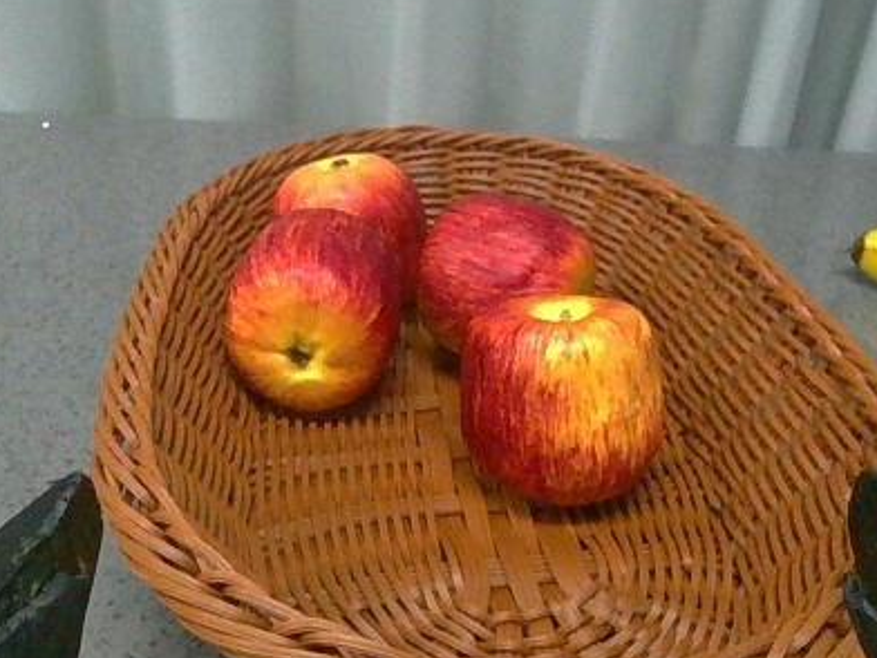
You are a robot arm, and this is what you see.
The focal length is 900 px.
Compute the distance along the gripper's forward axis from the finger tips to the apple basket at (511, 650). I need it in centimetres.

8.9 centimetres

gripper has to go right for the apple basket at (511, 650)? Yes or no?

yes

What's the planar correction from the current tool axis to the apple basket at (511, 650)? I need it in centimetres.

right 2.8 centimetres, down 14.0 centimetres

